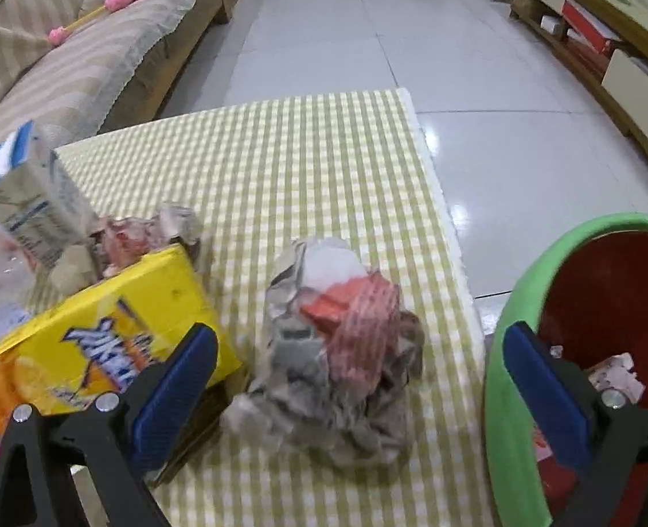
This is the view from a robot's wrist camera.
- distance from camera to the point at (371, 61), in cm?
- Roughly 109.6 cm
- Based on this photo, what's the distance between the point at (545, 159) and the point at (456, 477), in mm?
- Roughly 925 mm
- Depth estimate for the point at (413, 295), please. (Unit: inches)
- Roughly 7.1 in
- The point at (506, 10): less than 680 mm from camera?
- No
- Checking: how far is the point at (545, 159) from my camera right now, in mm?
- Roughly 786 mm
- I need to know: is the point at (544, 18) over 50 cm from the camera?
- Yes
